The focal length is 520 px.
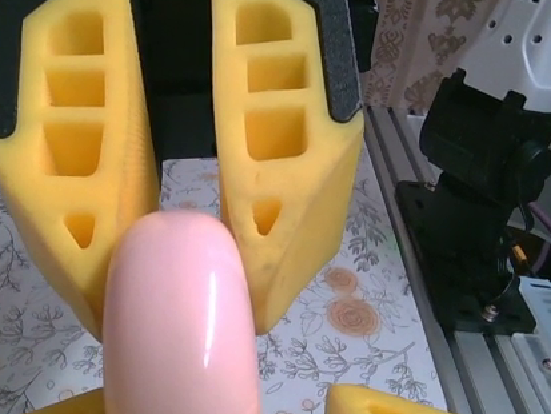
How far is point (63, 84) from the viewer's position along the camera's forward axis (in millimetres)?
91

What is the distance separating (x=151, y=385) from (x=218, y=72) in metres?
0.056

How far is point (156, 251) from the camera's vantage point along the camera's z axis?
68 mm

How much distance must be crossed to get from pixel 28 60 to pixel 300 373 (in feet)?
0.970

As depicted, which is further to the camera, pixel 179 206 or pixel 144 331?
pixel 179 206

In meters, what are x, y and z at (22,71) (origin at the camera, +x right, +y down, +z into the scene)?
(-0.045, -0.024, 0.089)

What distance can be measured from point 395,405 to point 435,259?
387mm

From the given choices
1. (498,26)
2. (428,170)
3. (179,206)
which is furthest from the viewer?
(428,170)

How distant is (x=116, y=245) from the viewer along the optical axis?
0.073 metres

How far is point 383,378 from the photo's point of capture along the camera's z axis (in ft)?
1.151

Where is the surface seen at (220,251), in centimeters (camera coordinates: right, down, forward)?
(-0.8, 0.6, 7.2)

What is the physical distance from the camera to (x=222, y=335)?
2.53 inches

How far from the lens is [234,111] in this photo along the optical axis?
0.089 meters

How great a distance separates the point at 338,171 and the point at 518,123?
323 millimetres

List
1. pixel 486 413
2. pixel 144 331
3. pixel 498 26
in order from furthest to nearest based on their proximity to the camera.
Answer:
pixel 498 26 → pixel 486 413 → pixel 144 331

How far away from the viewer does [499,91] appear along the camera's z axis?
0.373 m

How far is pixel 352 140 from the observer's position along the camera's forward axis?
0.089m

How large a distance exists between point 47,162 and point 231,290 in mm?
43

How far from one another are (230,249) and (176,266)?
0.010 meters

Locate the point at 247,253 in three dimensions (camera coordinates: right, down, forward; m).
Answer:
(-0.004, 0.007, 0.080)

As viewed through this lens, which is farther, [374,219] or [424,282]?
[374,219]

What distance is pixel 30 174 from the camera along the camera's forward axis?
0.082 m

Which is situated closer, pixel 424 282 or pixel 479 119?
pixel 479 119
